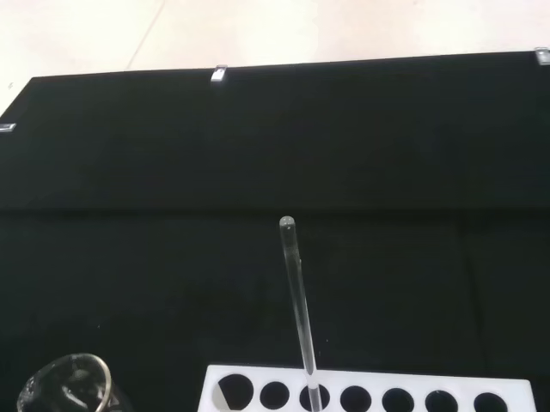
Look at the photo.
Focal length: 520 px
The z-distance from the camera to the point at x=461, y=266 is 21.3 inches.
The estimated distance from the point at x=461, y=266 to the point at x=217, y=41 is 81.6 inches.
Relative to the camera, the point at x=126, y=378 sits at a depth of 19.5 inches.
